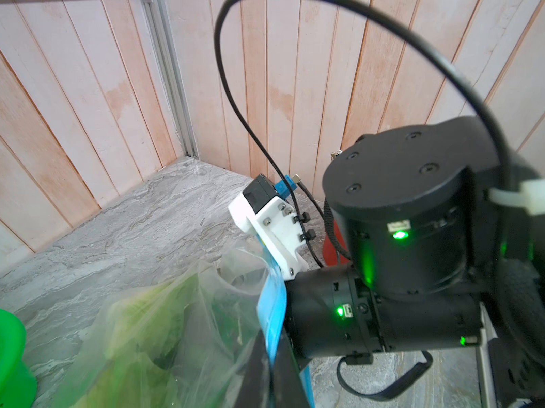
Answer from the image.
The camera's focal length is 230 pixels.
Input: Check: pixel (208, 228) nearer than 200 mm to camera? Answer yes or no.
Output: No
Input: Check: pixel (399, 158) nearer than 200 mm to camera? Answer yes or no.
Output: Yes
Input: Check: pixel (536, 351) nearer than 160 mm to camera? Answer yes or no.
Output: Yes
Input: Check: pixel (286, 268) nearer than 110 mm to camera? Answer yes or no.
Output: No
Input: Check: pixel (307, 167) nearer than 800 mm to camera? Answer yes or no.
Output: Yes
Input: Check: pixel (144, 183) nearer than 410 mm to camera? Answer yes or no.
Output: No
